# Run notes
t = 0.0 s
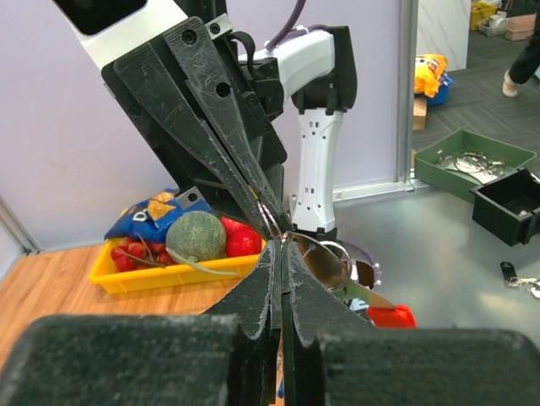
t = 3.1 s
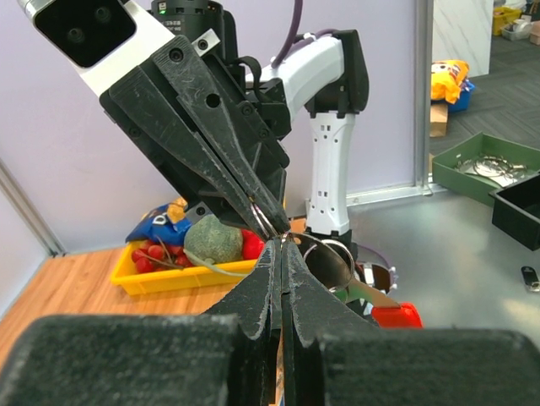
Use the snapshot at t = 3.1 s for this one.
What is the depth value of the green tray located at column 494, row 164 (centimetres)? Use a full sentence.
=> The z-distance from the camera to the green tray located at column 494, row 164 is 89.8 centimetres.
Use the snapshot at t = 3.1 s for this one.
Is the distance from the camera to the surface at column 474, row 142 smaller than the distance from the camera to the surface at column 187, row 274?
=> no
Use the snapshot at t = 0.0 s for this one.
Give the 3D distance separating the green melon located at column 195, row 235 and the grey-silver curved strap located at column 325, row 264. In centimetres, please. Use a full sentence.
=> A string stretched from the green melon located at column 195, row 235 to the grey-silver curved strap located at column 325, row 264 would measure 57.3 centimetres.
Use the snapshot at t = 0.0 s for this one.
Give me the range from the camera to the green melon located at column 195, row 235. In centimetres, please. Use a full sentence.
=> The green melon located at column 195, row 235 appears at a camera distance of 71.4 centimetres.
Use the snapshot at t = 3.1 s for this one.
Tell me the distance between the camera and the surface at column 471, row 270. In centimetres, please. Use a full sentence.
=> The depth at the surface at column 471, row 270 is 65.9 centimetres.
